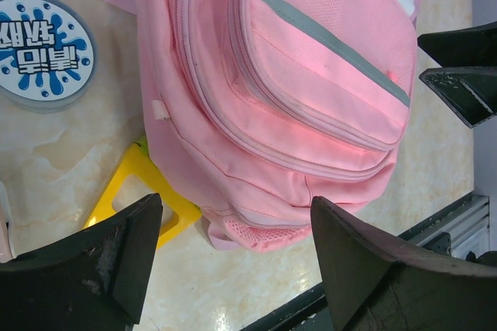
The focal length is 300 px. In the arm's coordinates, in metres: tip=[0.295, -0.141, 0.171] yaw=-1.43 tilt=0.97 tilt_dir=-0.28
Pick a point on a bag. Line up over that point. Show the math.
Bag: pixel (279, 76)
Where the gripper would land: (151, 183)
Error right in the picture ≈ 0.042 m
Error up in the picture ≈ 0.074 m
Picture right, in the arm's axes = (cos(yaw), sin(yaw)) = (cos(-1.43), sin(-1.43)) = (0.140, -0.990)
Picture up, in the arm's axes = (-sin(yaw), cos(yaw)) = (0.990, 0.140)
Move = error right × picture right + error up × picture up = 0.042 × (0.140, -0.990) + 0.074 × (0.990, 0.140) = (0.079, -0.031) m
New position = tip + move = (0.295, -0.141) + (0.079, -0.031) = (0.374, -0.172) m
Distance to move = √(0.079² + (-0.031)²) = 0.085 m
Already lined up (within 0.02 m)? 0.085 ≥ 0.02, so no
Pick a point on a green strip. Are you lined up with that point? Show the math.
Green strip: pixel (315, 30)
Where the gripper would land: (151, 183)
Error right in the picture ≈ 0.079 m
Error up in the picture ≈ 0.112 m
Picture right, in the arm's axes = (cos(yaw), sin(yaw)) = (cos(-1.43), sin(-1.43)) = (0.140, -0.990)
Picture up, in the arm's axes = (-sin(yaw), cos(yaw)) = (0.990, 0.140)
Move = error right × picture right + error up × picture up = 0.079 × (0.140, -0.990) + 0.112 × (0.990, 0.140) = (0.122, -0.063) m
New position = tip + move = (0.295, -0.141) + (0.122, -0.063) = (0.417, -0.204) m
Distance to move = √(0.122² + (-0.063)²) = 0.137 m
Lined up (within 0.02 m)? 0.137 ≥ 0.02, so no
